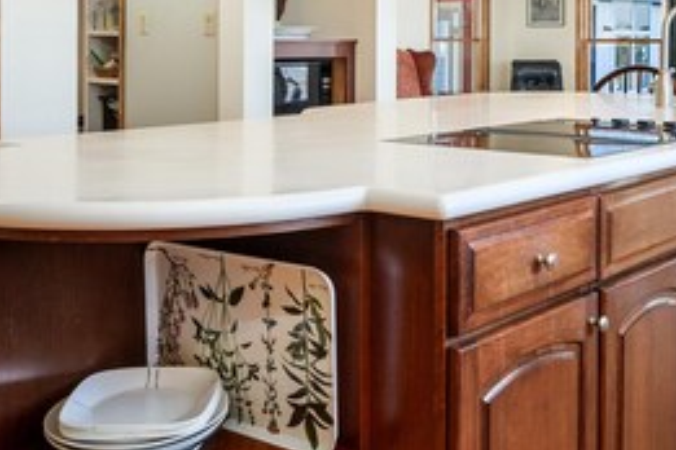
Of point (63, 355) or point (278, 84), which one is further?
point (278, 84)

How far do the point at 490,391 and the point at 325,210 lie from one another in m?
0.37

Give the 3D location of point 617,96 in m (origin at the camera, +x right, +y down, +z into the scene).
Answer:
(1.05, -0.48, 3.63)

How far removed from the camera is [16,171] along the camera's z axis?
1.58m

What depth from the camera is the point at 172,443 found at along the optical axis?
4.91 ft

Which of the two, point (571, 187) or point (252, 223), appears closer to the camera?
point (252, 223)

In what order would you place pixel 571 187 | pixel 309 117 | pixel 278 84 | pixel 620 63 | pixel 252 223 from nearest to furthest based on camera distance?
pixel 252 223, pixel 571 187, pixel 309 117, pixel 278 84, pixel 620 63

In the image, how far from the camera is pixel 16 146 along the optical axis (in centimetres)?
195

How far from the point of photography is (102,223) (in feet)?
4.29

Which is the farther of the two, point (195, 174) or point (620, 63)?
point (620, 63)

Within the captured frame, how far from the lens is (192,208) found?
132cm

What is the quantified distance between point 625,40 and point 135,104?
19.8ft

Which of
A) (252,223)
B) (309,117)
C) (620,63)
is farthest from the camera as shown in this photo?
(620,63)

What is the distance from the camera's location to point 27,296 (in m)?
1.58

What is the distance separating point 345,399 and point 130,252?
0.45m

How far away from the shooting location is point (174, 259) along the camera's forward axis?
1.70 m

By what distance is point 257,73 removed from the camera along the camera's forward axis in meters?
4.72

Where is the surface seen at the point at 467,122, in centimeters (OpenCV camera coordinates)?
(33, -26, 248)

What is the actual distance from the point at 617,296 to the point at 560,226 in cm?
25

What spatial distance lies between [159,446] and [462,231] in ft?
1.71

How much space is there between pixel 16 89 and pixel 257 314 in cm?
254

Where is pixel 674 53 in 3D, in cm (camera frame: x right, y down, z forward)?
(173, -88, 493)

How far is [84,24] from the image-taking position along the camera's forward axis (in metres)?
5.65
